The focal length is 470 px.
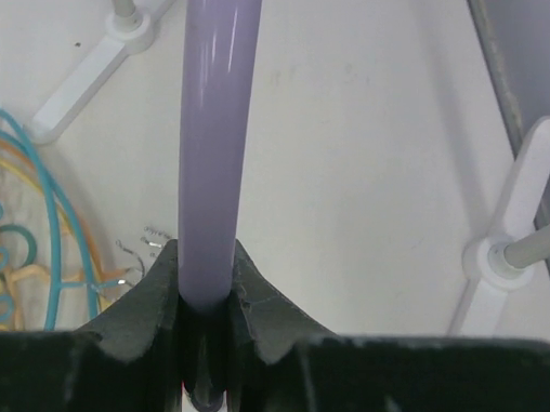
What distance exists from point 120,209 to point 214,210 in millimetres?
424

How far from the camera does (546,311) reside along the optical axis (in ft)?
1.67

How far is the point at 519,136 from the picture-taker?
596 mm

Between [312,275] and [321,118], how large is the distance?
0.18 metres

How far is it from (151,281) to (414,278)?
43.8 centimetres

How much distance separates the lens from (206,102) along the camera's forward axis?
8.1cm

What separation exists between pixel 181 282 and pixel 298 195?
1.386 ft

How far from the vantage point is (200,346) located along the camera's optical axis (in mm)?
107

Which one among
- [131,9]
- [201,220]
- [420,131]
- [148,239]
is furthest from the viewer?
[420,131]

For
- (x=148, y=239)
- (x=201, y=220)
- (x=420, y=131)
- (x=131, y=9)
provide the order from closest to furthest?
(x=201, y=220) → (x=148, y=239) → (x=131, y=9) → (x=420, y=131)

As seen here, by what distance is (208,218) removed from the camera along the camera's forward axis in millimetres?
92

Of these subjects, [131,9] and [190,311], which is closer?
[190,311]

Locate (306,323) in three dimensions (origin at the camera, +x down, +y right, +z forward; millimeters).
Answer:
(21, 5, 84)

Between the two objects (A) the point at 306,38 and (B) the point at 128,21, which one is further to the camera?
(A) the point at 306,38

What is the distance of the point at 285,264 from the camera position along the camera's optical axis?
0.49 metres

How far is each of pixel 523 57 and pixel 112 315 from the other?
2.179 feet

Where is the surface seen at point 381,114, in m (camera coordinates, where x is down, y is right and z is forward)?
(-0.108, 0.122, 0.566)

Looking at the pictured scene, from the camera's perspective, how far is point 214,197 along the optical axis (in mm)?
90

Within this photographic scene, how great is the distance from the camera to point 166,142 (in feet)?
1.70

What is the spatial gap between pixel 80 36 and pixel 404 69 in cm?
40.3

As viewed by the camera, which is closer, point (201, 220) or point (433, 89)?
point (201, 220)

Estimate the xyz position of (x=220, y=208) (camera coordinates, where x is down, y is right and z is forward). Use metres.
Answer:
(0.000, -0.011, 0.091)

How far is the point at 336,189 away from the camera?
1.726 ft
